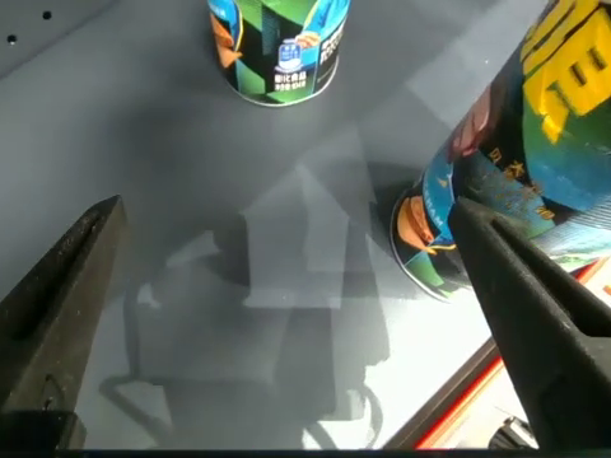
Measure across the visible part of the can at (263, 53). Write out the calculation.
True span ~ 5.9 cm
Opposite edges: (218, 53), (337, 53)
Span in pixels = 337 - 218 = 119 px
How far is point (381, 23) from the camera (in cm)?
25.0
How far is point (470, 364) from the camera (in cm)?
17.7
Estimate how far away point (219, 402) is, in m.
0.175
